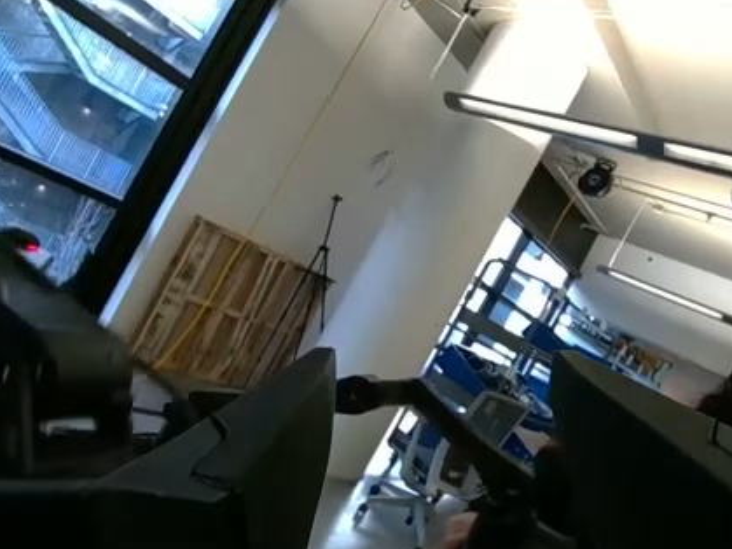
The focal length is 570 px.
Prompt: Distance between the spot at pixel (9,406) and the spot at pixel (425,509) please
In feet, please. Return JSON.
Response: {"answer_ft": 11}

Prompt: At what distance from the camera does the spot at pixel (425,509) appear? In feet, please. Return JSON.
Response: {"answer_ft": 11}

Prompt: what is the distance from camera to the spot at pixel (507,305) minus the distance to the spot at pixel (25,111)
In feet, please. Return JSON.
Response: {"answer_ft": 7}

